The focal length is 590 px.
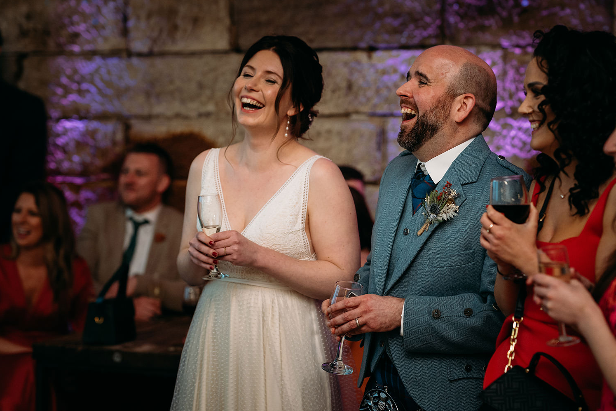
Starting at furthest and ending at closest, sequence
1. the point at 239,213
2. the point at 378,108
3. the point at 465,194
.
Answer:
the point at 378,108
the point at 239,213
the point at 465,194

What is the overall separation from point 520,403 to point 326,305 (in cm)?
71

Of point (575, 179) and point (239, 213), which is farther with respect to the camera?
point (239, 213)

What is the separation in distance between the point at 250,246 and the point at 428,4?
270 centimetres

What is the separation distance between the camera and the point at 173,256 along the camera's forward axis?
434 centimetres

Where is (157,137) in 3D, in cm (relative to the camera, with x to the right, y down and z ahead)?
(-115, -52, 455)

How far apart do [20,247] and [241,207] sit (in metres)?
2.18

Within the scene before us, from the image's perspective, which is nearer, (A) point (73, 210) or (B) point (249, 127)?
(B) point (249, 127)

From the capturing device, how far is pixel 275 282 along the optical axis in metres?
2.25

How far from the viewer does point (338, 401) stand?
7.34 feet

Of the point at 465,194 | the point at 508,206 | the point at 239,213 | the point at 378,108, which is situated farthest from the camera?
the point at 378,108

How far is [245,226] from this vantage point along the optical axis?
2287mm

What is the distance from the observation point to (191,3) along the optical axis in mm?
4398

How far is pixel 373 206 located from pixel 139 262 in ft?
5.88

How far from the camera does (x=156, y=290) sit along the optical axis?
376cm

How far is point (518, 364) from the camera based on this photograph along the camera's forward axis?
164 centimetres

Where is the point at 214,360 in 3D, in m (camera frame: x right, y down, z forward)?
(-0.35, 0.57, 2.20)

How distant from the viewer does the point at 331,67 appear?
420cm

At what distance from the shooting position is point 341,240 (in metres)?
2.23

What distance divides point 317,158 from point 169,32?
8.64ft

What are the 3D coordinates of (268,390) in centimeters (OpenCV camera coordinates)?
(-14, 66, 211)

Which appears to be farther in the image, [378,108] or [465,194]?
[378,108]

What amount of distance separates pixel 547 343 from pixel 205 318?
1.31 metres
